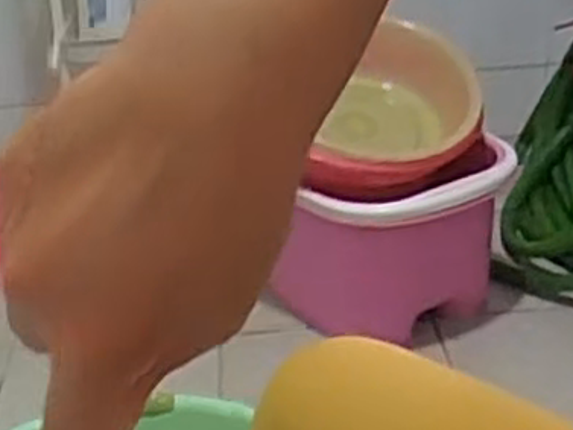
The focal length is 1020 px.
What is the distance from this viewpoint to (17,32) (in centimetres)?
176.5

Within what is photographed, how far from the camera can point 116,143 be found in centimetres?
27.3

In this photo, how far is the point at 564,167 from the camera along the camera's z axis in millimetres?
1713

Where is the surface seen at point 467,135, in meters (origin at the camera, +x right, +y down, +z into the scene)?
(0.227, -0.103, 1.329)

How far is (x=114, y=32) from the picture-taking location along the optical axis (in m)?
1.596

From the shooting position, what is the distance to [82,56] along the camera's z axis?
62.17 inches

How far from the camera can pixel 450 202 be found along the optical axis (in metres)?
1.277

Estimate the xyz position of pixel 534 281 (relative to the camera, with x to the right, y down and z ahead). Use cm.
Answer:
(32.8, 8.6, 143.1)

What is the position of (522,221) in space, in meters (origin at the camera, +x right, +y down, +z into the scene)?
(0.348, 0.006, 1.584)

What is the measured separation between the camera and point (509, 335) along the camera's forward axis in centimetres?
136.8

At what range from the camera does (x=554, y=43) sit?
1897 millimetres

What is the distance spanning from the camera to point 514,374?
131.3cm
